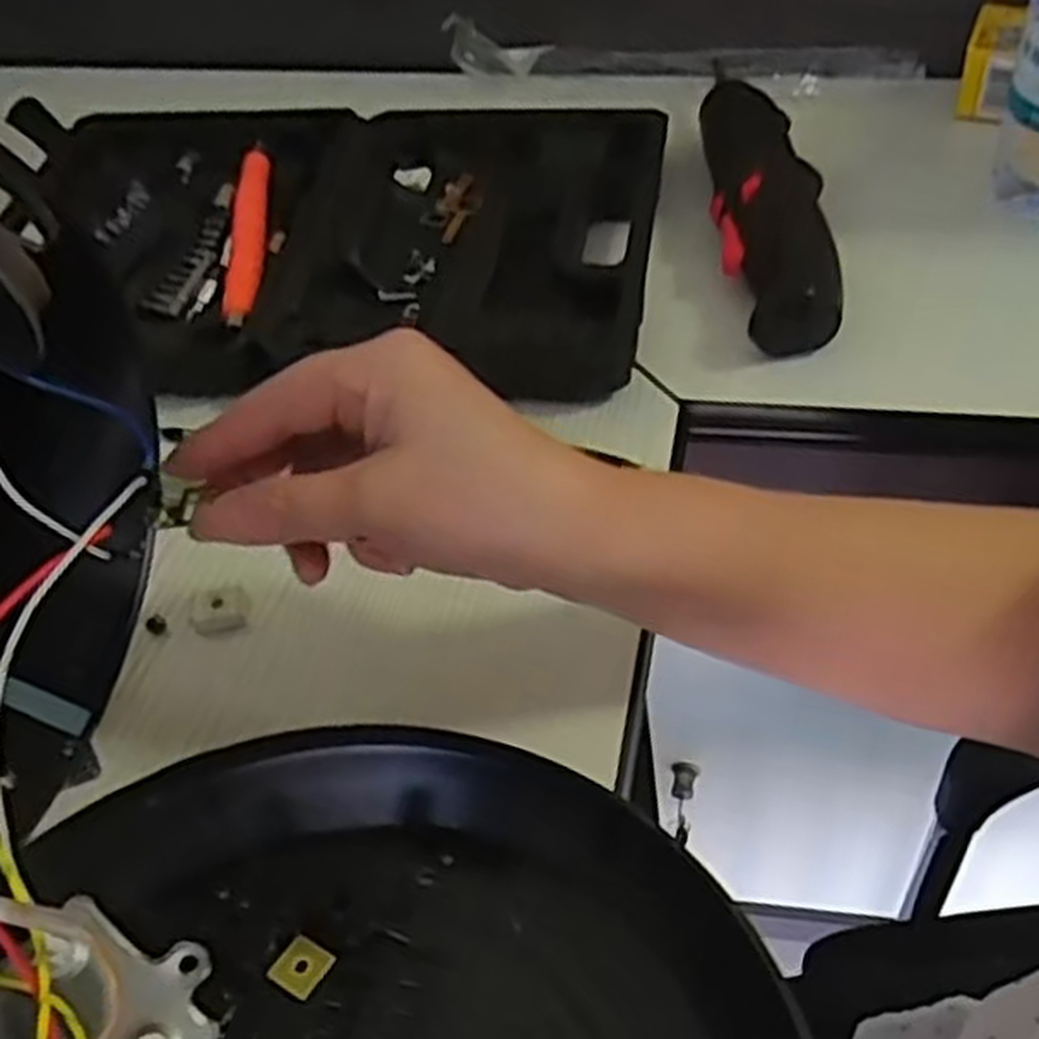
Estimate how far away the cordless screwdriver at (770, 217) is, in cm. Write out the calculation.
Edge pixels: (740, 80), (801, 357)
Actual size across the view ≈ 13.8 cm
Size in pixels = √((801 − 740)² + (357 − 80)²) = 284 px
Focal length ≈ 1030 px
Depth = focal length × actual size ÷ size in pixels = 1030 × 13.8 ÷ 284 = 50.0 cm
